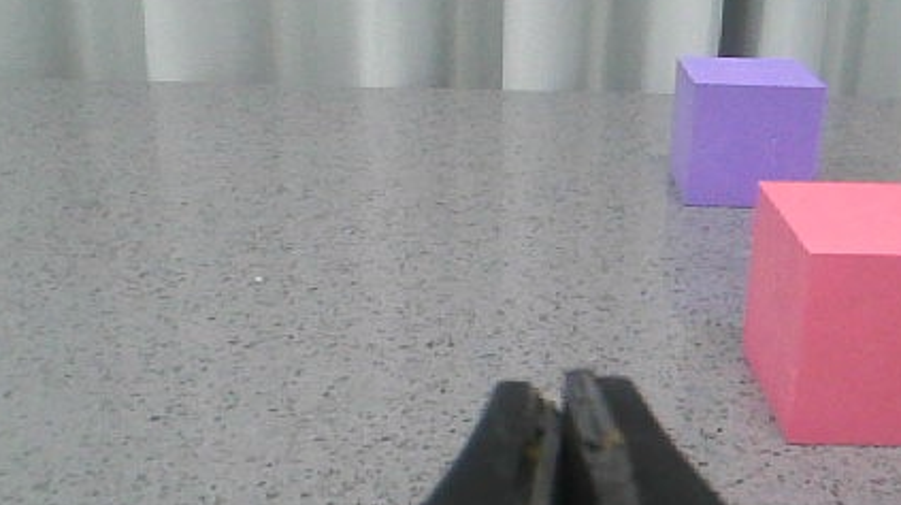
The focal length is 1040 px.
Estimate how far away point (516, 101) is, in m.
0.678
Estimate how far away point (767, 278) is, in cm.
32.9
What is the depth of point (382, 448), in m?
0.295
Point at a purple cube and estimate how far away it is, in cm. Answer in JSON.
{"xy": [748, 113], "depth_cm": 48.1}
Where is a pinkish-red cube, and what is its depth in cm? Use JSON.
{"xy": [885, 288], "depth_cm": 28.7}
